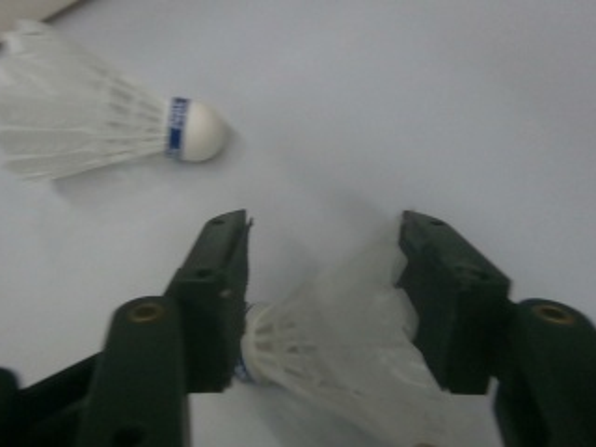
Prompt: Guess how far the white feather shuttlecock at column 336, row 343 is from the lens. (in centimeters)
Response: It's about 13.5 centimeters away.

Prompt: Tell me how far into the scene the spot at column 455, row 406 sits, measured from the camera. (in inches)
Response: The camera is 4.9 inches from the spot at column 455, row 406.

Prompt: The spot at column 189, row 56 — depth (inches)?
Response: I'd say 8.3 inches.

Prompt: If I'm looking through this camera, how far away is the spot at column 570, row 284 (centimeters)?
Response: Approximately 16.2 centimeters.

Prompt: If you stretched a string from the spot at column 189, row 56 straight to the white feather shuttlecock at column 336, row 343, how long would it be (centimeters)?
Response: Close to 16.5 centimeters.

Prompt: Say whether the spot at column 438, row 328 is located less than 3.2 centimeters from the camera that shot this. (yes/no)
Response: No

